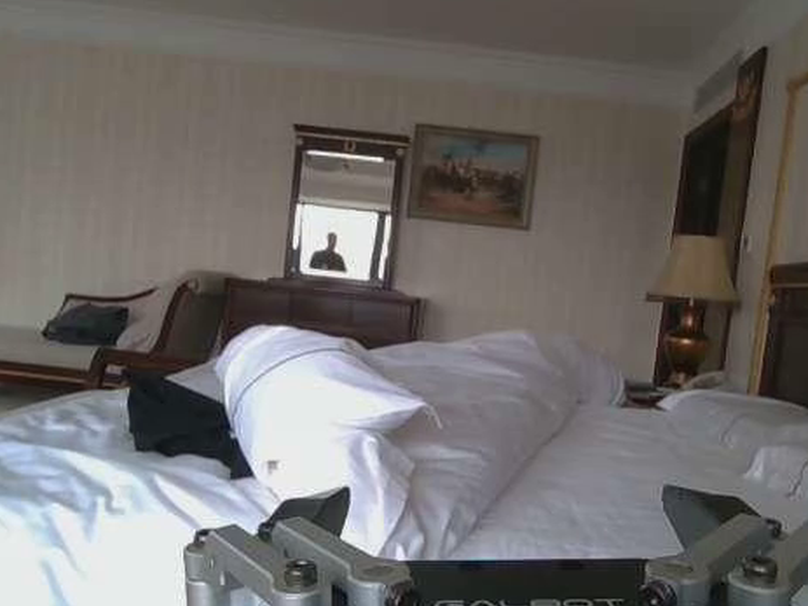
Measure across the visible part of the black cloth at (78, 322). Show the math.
Real span ≈ 41.3 cm
Edges: (50, 320), (125, 327)
Span in pixels = √((125 - 50)² + (327 - 320)²) = 75 px
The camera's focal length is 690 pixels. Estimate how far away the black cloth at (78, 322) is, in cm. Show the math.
Distance from the camera = focal length × real span / span in pixels = 690 × 41.3 / 75 = 380.0 cm
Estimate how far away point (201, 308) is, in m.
3.99
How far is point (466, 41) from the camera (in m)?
4.22
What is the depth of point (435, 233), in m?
4.45
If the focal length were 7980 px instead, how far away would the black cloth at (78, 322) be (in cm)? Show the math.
Distance from the camera = focal length × real span / span in pixels = 7980 × 41.3 / 75 = 4394.3 cm
